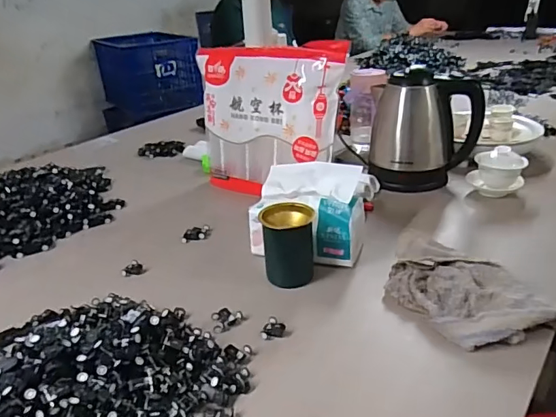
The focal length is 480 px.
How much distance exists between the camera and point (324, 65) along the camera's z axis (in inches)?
32.22

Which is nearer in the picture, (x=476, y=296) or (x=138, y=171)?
(x=476, y=296)

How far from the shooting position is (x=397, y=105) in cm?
91.9

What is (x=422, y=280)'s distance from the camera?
640 mm

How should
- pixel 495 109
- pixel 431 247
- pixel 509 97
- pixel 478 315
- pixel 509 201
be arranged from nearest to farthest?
pixel 478 315, pixel 431 247, pixel 509 201, pixel 495 109, pixel 509 97

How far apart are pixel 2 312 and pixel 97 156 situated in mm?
608

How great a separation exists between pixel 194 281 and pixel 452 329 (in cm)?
36.2

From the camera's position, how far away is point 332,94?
0.84 meters

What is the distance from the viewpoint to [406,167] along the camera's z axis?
0.95 meters

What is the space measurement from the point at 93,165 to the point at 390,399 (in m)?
0.90

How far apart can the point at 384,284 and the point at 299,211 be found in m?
0.15

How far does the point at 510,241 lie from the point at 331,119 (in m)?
0.36

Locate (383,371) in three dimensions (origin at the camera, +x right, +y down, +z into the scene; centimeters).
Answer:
(11.5, 17.7, 52.4)

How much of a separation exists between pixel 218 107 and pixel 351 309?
0.50 m

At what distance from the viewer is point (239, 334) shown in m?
0.59

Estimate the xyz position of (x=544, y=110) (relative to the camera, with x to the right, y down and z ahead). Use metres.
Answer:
(0.769, -0.282, 1.380)

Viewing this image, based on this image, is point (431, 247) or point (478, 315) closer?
point (478, 315)

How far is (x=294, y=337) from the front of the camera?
587 millimetres

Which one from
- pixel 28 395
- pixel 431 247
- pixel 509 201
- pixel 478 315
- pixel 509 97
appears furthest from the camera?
pixel 509 97

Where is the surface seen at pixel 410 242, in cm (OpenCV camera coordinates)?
(18.5, 4.7, 66.9)

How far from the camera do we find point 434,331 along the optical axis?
1.879 feet

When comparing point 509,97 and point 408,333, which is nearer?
point 408,333

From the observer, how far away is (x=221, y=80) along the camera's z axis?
0.93m
